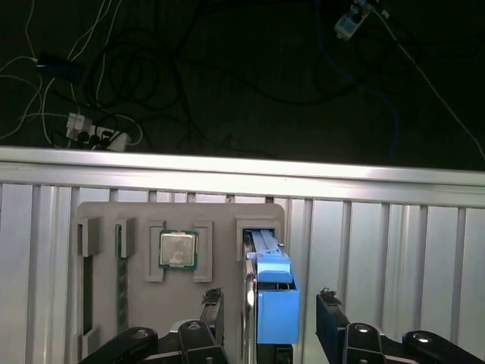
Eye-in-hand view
* **Euclidean the processor chip at 178,249–the ribbed table at 394,251 (m):** 0.215
* **estimated width of the processor chip at 178,249 (m):** 0.036
* **deeper of the processor chip at 178,249 and the disk at 274,304:** processor chip
